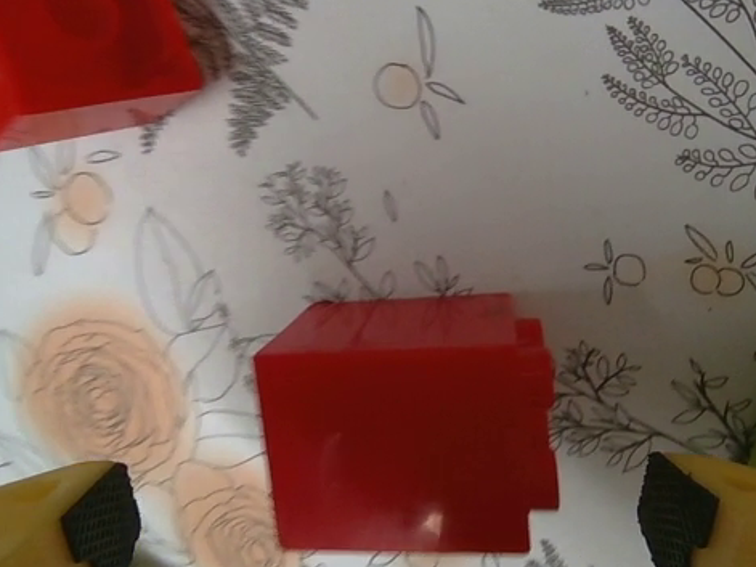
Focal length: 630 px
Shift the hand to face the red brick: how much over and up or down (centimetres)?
right 0.2 cm, then up 1.3 cm
